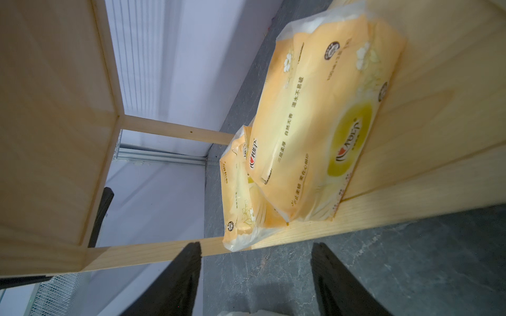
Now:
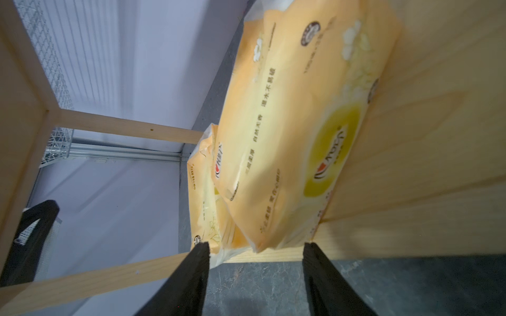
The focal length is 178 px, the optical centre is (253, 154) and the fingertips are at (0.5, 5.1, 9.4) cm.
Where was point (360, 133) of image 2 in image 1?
[373, 126]
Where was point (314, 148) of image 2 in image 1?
[335, 136]
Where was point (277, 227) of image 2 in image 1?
[306, 198]
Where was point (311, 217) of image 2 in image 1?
[333, 194]
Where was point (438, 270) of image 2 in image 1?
[445, 234]
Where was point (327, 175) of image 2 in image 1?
[346, 159]
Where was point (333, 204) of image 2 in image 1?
[352, 185]
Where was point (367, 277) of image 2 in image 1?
[385, 249]
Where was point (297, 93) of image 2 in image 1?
[323, 93]
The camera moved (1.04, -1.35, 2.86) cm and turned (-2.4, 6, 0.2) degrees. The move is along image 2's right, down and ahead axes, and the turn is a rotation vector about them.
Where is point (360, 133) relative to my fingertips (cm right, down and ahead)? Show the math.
Same point in image 1: (373, 126)
Lens distortion: small, but non-square pixels can throw off triangulation
Depth ≈ 10.2 cm
Right of the camera = (x - centre x) * depth / focal length = (360 - 253) * 10.2 / 178 = 6.1 cm
Down from the camera = (y - centre y) * depth / focal length = (133 - 154) * 10.2 / 178 = -1.2 cm
Offset = (right, down, depth) - fingertips = (6.1, -1.2, 10.2) - (0.5, 5.1, 9.4) = (5.6, -6.3, 0.8) cm
Is that point where the fingertips would close? no
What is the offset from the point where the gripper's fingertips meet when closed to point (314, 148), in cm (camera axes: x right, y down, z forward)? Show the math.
Same point in image 1: (335, 136)
Lens distortion: small
Without the rotation = (335, 136) rotated by (2.4, -6, -0.2) degrees = (314, 129)
Disparity in y = 129 - 148 = -19 px
Pixels from centre = 129 - 154 = -25 px
Depth = (focal length * move down - pixels from centre * move ahead) / disparity = (178 * (-1.35) - (-25) * 2.86) / (-19) = (-240.3 - (-71.5)) / (-19) = -168.8 / (-19) = 8.9 cm
Right of the camera = (x - centre x) * depth / focal length = (314 - 253) * 8.9 / 178 = 3.0 cm
Down from the camera = (y - centre y) * depth / focal length = (148 - 154) * 8.9 / 178 = -0.3 cm
Offset = (right, down, depth) - fingertips = (3.0, -0.3, 8.9) - (0.5, 5.1, 9.4) = (2.5, -5.4, -0.5) cm
Is that point where the fingertips would close? no
